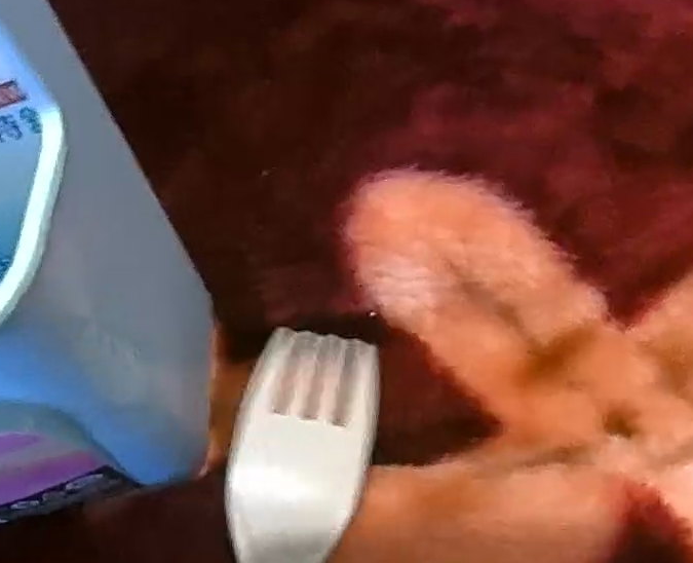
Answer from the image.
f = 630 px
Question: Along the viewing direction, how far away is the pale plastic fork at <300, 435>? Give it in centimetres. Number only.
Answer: 12.4

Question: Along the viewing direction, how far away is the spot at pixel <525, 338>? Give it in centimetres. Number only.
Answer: 15.5

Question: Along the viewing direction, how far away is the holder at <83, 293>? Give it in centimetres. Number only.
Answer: 8.5

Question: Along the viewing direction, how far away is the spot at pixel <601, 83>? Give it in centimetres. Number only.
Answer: 18.1

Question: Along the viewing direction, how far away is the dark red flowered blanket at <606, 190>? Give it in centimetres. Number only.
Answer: 16.0

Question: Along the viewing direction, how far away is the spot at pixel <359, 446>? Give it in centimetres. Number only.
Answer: 12.4

